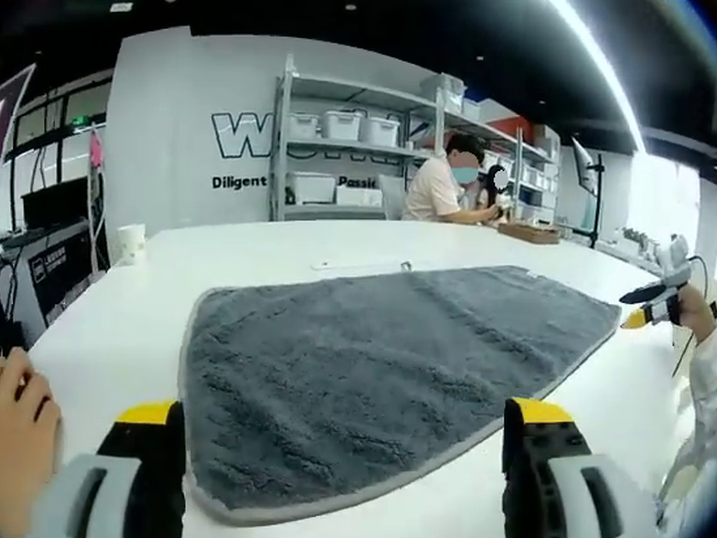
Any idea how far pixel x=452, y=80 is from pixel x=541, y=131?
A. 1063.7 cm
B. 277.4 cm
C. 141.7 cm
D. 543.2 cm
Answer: B. 277.4 cm
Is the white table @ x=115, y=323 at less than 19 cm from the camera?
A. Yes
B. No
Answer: B. No
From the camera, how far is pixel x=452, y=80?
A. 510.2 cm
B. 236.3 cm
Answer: B. 236.3 cm
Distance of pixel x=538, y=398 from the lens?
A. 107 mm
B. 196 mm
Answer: B. 196 mm
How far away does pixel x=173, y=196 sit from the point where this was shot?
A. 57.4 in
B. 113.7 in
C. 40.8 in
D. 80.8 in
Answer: D. 80.8 in
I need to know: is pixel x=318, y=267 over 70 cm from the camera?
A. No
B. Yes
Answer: A. No
